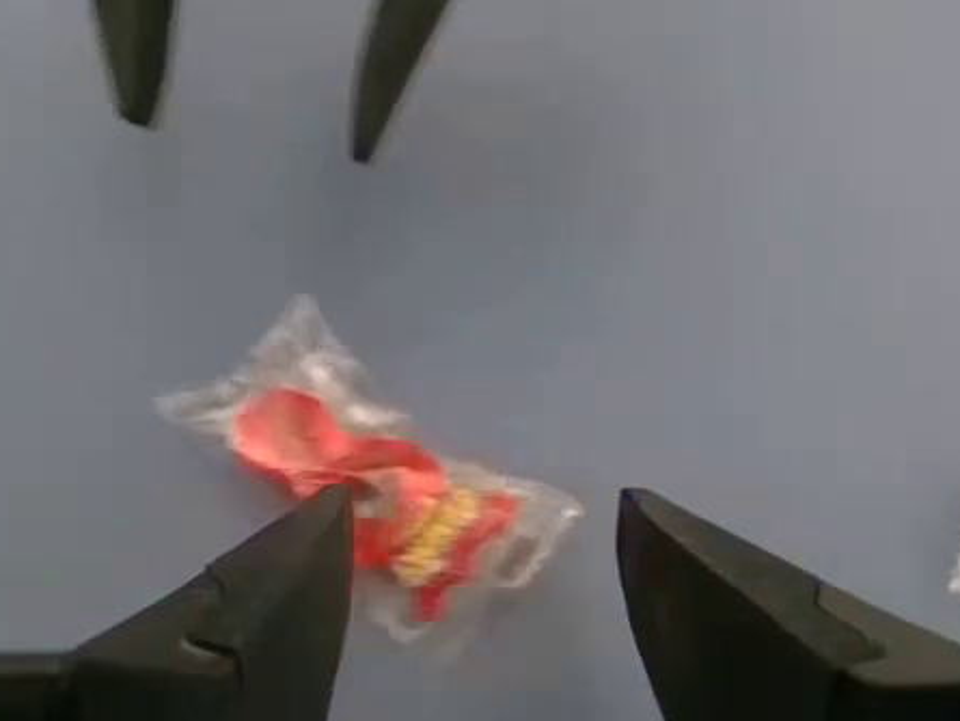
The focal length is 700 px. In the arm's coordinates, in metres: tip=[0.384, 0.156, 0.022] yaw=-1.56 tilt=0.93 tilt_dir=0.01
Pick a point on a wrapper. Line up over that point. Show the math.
Wrapper: pixel (458, 525)
Spot straight below the gripper: (486, 560)
Offset right in the image: about -0.005 m
Offset up in the image: about 0.006 m
Image right, in the arm's axes = (cos(yaw), sin(yaw)) = (cos(-1.56), sin(-1.56)) = (0.011, -1.000)
Image up, in the arm's axes = (-sin(yaw), cos(yaw)) = (1.000, 0.011)
Move = offset right * image right + offset up * image up = -0.005 * (0.011, -1.000) + 0.006 * (1.000, 0.011) = (0.006, 0.005) m
Goal = tip + move = (0.384, 0.156) + (0.006, 0.005) = (0.390, 0.161) m
Length of the move = sqrt(0.006^2 + 0.005^2) = 0.008 m
Lined up before the move (within 0.02 m)? 0.008 < 0.02, so yes
